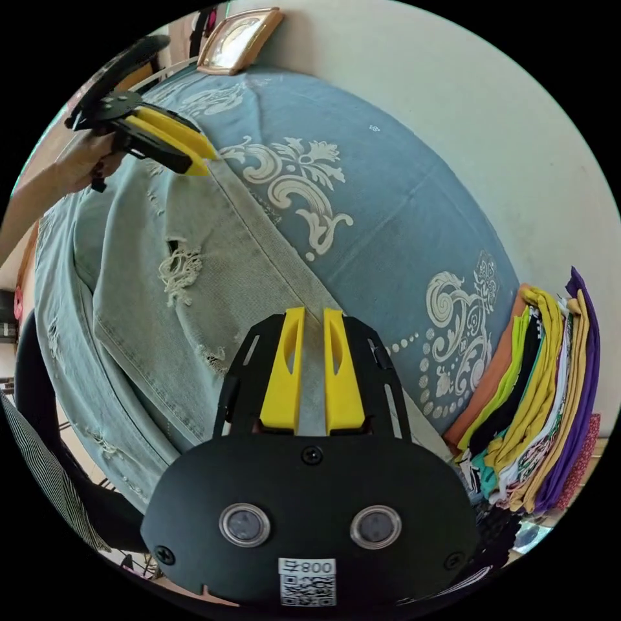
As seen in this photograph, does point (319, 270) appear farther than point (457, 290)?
No

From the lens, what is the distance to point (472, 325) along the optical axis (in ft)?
0.778

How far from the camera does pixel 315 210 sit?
203 millimetres

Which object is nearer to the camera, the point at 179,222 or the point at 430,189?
the point at 179,222

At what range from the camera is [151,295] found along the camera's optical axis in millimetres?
155

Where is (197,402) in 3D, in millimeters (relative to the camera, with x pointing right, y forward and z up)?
(-126, 161, -95)

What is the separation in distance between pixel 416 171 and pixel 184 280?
0.405 metres

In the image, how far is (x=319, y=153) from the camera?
0.210m

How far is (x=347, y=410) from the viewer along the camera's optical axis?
63mm

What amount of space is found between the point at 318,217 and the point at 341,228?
3.1cm

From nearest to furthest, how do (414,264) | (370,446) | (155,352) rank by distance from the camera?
(370,446), (155,352), (414,264)

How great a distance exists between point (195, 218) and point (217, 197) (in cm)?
3.9

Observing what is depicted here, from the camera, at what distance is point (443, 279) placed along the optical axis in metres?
0.229

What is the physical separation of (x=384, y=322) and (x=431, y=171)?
32.9 cm

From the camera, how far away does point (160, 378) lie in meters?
0.150

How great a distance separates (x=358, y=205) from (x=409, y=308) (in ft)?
0.501

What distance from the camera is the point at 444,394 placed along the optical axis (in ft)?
0.711

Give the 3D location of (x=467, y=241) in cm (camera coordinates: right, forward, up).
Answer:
(28.6, 24.7, 13.6)

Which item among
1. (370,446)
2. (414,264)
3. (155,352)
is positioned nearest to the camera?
(370,446)

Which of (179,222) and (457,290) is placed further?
(457,290)

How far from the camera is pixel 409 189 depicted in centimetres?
23.0

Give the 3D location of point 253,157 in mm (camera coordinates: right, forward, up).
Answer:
(-86, 194, 227)
